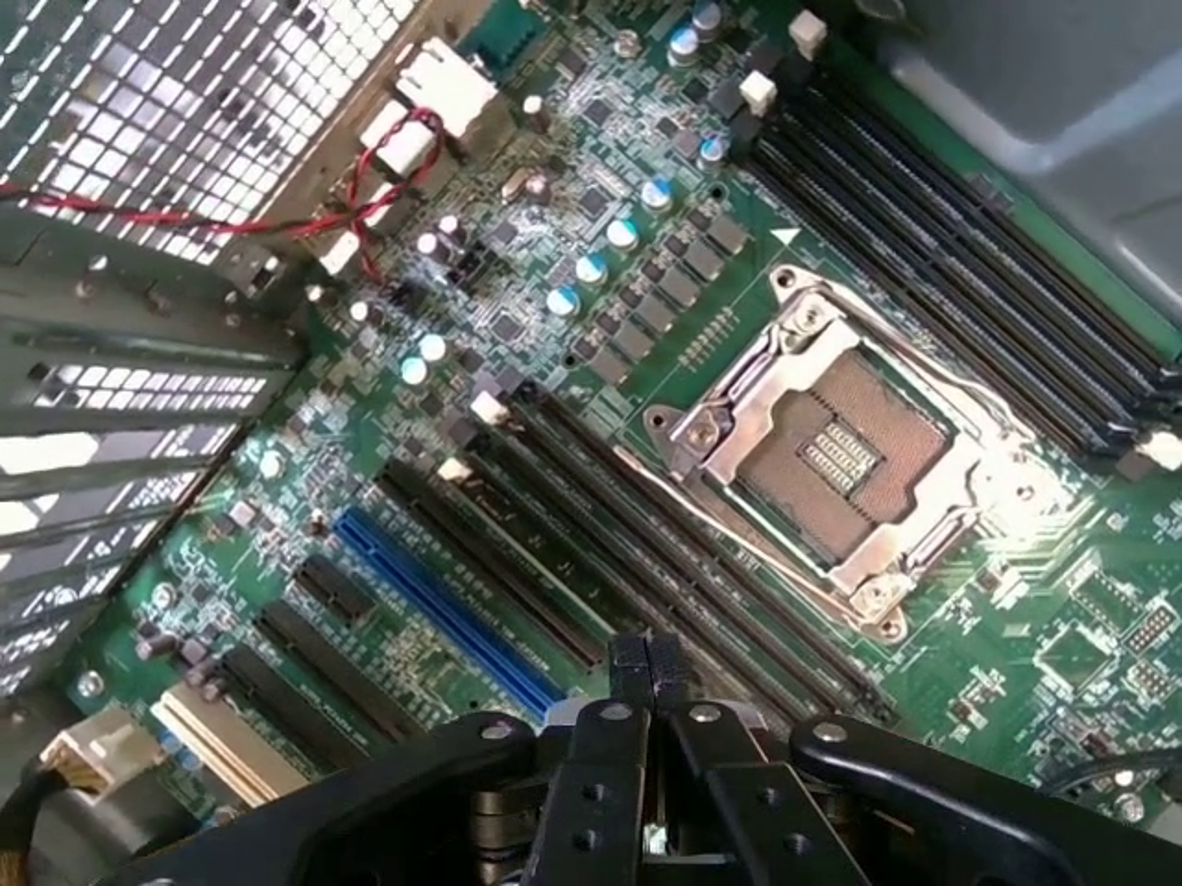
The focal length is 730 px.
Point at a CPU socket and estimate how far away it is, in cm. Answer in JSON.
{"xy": [822, 447], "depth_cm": 21.4}
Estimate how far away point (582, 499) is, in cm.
22.1
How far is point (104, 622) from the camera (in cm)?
24.1
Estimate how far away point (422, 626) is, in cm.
23.1
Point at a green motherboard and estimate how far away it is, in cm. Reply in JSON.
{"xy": [1037, 656], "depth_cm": 21.3}
